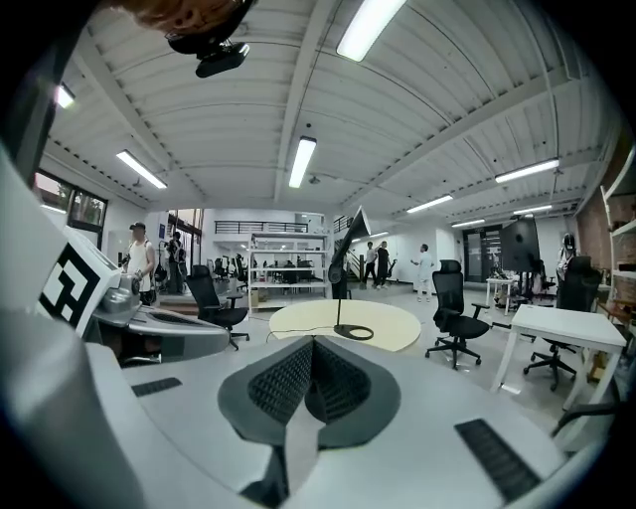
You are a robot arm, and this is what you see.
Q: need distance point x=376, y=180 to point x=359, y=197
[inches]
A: 27.8 inches
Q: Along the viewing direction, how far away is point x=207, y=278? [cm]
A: 194.9 centimeters
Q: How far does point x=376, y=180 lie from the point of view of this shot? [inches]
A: 112.4 inches
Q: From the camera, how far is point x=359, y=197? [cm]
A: 352.2 centimeters
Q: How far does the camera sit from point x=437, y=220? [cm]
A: 441.5 centimeters
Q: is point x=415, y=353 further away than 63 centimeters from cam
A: Yes
